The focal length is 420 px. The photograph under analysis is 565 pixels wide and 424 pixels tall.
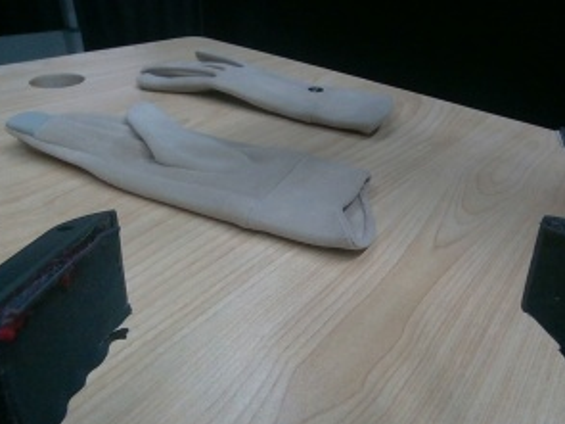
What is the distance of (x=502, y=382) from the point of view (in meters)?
0.153

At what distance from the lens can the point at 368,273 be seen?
20.0 cm

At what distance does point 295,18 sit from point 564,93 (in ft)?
1.236

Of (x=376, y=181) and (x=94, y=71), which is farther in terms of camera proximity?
(x=94, y=71)

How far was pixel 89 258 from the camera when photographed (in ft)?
0.249

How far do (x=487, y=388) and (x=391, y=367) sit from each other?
0.114 ft

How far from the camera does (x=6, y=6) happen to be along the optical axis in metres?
0.880

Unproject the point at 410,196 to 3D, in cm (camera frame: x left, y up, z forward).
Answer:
(-8.1, 1.0, 26.2)

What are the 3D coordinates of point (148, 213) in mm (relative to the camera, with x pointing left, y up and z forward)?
(74, -1, 230)

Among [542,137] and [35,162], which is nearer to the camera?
[35,162]

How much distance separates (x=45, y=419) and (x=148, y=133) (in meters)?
0.231

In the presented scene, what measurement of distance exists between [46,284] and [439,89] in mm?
514

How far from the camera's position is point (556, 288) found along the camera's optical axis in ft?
0.269

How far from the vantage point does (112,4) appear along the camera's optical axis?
0.950 meters

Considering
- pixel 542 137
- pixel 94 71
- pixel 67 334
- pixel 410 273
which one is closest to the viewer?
pixel 67 334

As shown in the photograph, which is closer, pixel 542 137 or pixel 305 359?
pixel 305 359

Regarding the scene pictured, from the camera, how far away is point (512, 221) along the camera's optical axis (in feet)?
0.803

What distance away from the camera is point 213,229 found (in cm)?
22.3

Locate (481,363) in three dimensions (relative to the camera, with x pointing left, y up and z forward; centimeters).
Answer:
(-7.7, -5.9, 15.9)

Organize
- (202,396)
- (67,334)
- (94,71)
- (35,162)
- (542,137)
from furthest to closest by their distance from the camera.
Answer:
(94,71), (542,137), (35,162), (202,396), (67,334)

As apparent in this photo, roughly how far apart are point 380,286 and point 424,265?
0.099 ft

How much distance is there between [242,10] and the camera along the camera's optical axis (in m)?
0.703

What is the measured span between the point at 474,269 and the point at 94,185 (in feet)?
0.718
